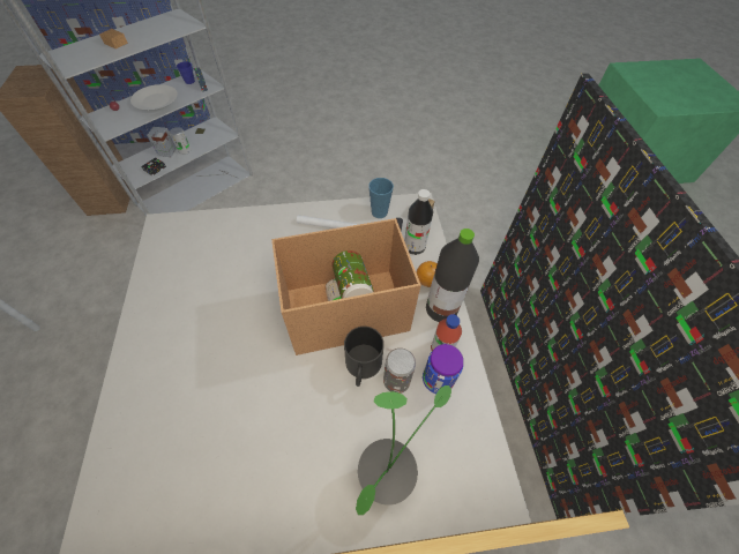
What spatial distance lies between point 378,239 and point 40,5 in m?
2.168

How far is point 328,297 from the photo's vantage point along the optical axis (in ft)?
3.353

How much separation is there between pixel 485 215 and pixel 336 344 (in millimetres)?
1532

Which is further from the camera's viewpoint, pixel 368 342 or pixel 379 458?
pixel 368 342

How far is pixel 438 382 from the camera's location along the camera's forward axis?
34.47 inches

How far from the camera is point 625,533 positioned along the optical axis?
1382 mm

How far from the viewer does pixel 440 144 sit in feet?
8.452

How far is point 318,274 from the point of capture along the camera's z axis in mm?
1063

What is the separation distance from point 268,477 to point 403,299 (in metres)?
0.475

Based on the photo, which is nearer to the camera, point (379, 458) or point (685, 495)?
point (379, 458)

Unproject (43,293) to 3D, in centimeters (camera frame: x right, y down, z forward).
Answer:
(-156.1, 8.0, 188.7)

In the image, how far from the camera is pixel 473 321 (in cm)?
184.5

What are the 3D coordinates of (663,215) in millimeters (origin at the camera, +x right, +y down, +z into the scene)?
(621, -131, 834)

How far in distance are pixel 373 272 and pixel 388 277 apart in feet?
0.147

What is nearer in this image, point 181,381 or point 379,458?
point 379,458

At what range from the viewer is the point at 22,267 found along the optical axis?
1972 mm

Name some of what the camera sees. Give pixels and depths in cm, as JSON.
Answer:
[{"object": "jar", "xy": [442, 367], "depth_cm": 84.5}, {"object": "bottle", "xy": [418, 223], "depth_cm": 106.2}, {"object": "mug", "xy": [364, 349], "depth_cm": 99.7}]

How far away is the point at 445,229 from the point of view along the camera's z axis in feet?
7.104
